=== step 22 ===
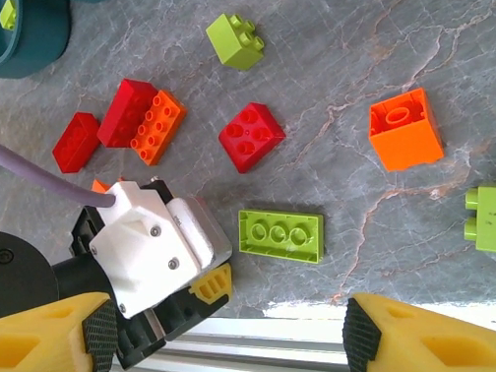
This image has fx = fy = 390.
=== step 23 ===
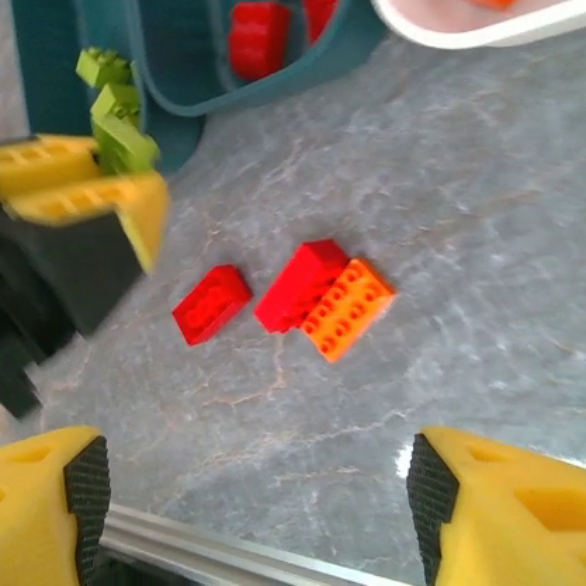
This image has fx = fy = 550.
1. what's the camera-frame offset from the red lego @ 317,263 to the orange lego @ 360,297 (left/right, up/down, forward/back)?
Right: 0.027 m; down: 0.020 m; forward: 0.007 m.
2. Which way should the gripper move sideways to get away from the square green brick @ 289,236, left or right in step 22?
Left.
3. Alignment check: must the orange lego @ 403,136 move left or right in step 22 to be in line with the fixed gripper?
Left.
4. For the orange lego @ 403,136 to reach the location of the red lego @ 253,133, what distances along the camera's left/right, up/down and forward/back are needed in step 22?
Left: 0.078 m; up: 0.007 m; forward: 0.065 m.
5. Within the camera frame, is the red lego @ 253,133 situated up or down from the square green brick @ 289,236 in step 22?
Up.
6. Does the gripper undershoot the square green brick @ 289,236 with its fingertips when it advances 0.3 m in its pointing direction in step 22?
No.
